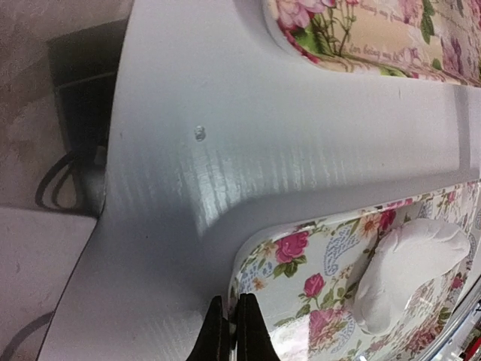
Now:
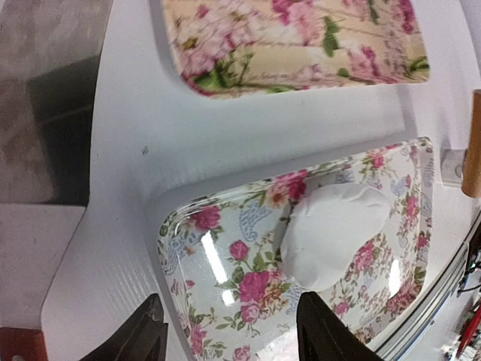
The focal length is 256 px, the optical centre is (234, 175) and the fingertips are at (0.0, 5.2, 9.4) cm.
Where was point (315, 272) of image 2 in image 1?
[388, 318]
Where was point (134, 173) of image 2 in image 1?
[181, 168]
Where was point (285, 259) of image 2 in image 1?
[360, 300]
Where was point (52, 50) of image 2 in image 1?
out of view
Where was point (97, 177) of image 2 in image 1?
[119, 169]
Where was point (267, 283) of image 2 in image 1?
[328, 321]
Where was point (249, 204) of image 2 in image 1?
[341, 231]
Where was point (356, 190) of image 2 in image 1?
[449, 230]
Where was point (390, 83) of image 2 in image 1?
[475, 85]
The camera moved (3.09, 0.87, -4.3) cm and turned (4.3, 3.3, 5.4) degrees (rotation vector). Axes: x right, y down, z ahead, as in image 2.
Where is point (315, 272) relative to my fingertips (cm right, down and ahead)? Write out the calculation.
In image 1: (388, 318)
Lens distortion: too large to triangulate
Estimated depth: about 16.3 cm
Right of the camera: about 5.6 cm
Down from the camera: about 6.7 cm
From the fingertips = (right, down, depth) - fingertips = (5.6, 6.7, 16.3) - (0.0, 5.2, 9.4) = (5.6, 1.5, 6.9) cm
Between the fingers? no
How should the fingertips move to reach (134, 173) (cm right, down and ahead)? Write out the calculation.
In image 1: (181, 168)
Lens distortion: too large to triangulate
Estimated depth: about 13.0 cm
Right of the camera: about -5.3 cm
Down from the camera: about -0.1 cm
From the fingertips = (right, down, depth) - fingertips = (-5.3, -0.1, 13.0) - (0.0, 5.2, 9.4) = (-5.3, -5.3, 3.6) cm
Between the fingers? no
